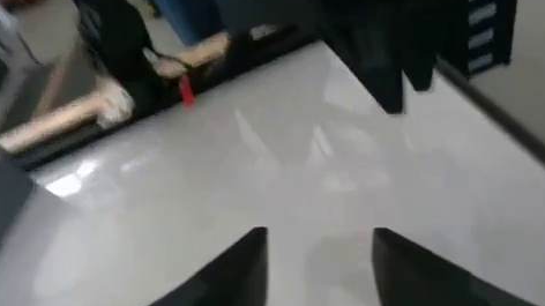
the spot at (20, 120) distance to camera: 303.8cm
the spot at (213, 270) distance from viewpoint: 7.5cm
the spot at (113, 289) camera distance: 36.9cm
